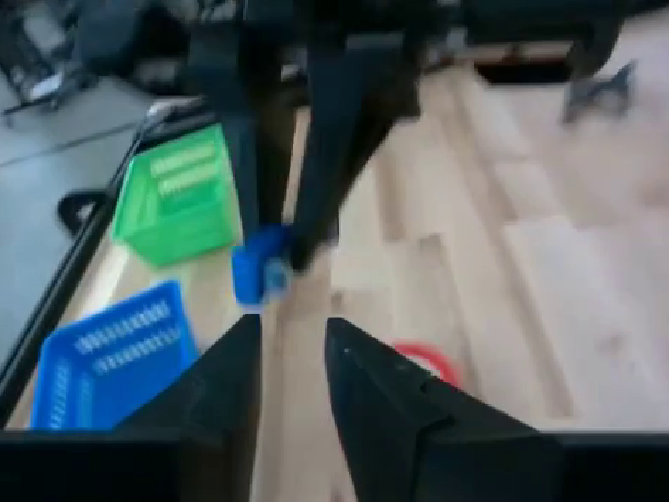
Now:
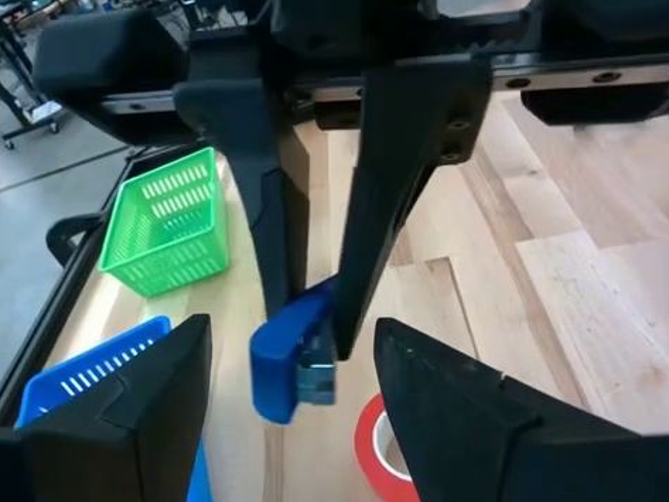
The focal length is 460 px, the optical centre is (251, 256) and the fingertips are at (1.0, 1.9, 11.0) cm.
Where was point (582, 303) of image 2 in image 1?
[559, 279]
